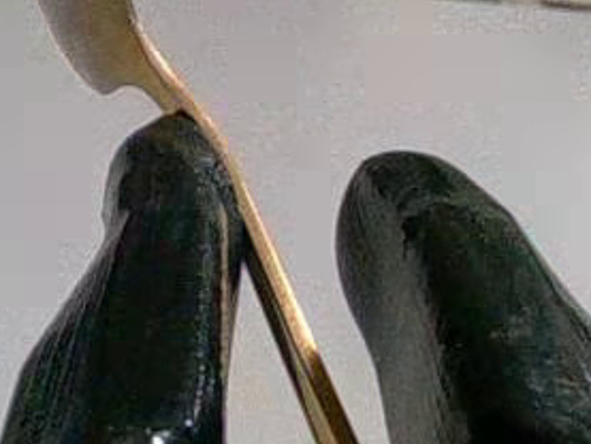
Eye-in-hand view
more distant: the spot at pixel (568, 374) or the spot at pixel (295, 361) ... the spot at pixel (295, 361)
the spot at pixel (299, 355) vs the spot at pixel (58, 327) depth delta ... 0.027 metres
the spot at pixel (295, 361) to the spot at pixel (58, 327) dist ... 0.034 metres
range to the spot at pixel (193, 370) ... 0.063 metres
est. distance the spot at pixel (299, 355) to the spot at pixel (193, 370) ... 0.034 metres
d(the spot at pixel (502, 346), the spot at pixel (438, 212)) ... 0.017 metres
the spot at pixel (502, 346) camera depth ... 0.066 metres
